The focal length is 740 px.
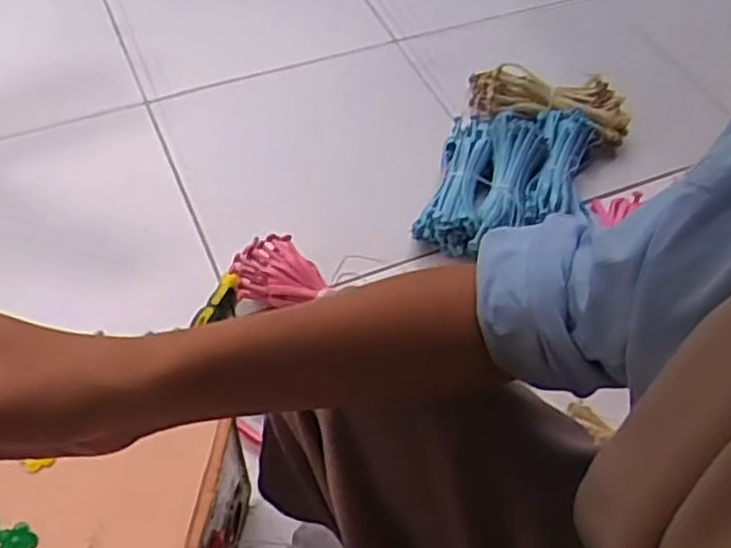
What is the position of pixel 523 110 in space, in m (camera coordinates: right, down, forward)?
(0.214, -0.221, 1.006)

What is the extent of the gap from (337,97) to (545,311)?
0.828 metres

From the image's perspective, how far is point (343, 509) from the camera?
422 millimetres

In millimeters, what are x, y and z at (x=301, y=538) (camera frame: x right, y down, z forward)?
(-60, 247, 694)

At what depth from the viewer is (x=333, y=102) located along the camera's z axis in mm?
1119

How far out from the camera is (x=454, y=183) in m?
0.911

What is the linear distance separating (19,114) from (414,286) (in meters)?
1.228

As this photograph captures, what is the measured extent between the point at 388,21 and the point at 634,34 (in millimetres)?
542

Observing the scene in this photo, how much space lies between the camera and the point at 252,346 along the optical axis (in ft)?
1.005

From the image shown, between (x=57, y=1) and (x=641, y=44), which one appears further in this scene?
(x=641, y=44)

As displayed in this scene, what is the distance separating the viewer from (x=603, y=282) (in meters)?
0.322

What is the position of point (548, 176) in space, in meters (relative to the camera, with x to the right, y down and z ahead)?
(0.228, -0.122, 0.924)

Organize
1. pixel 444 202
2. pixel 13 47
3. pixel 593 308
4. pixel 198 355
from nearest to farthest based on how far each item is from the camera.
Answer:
pixel 198 355
pixel 593 308
pixel 444 202
pixel 13 47

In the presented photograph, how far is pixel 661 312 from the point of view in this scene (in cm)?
29.2

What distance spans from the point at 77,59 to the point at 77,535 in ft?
3.419

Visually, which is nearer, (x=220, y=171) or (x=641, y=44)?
(x=220, y=171)

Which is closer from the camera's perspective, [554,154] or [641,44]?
[554,154]

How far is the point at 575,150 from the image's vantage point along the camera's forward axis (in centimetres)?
93.4

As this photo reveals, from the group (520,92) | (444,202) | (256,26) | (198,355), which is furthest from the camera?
(256,26)

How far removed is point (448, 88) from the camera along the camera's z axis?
1153 mm

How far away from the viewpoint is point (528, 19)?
3.941 feet

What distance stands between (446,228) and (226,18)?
2.497 ft

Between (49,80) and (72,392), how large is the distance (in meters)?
1.234
